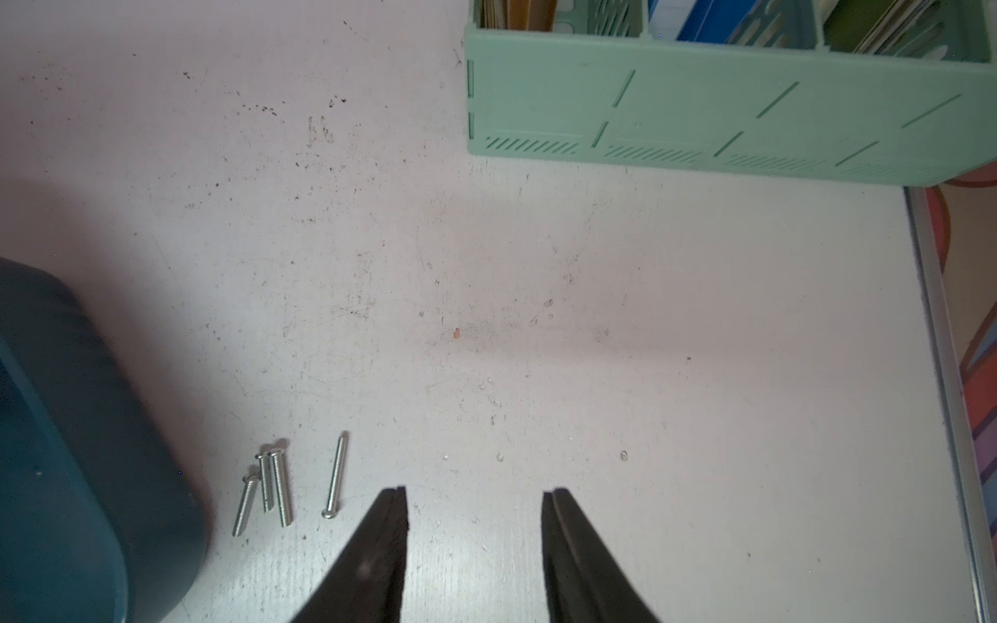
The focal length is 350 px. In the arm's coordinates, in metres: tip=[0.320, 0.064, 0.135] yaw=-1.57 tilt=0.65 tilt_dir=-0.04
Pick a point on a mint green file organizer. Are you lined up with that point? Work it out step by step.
Mint green file organizer: at (701, 108)
Going straight down, the gripper lands at: (478, 435)
Gap right in the image ~ 0.122 m
Gap up in the image ~ 0.171 m
Image right, in the arm's axes = (cos(yaw), sin(yaw)) = (cos(-1.57), sin(-1.57)) = (0.001, -1.000)
Image up, in the arm's axes = (-sin(yaw), cos(yaw)) = (1.000, 0.001)
Move = gap right * image right + gap up * image up = 0.122 * (0.001, -1.000) + 0.171 * (1.000, 0.001) = (0.171, -0.122) m
Goal = tip + move = (0.320, 0.064) + (0.171, -0.122) = (0.491, -0.058) m
Distance to move = sqrt(0.171**2 + (-0.122)**2) = 0.210 m
Lined up (within 0.02 m)? 0.210 >= 0.02, so no
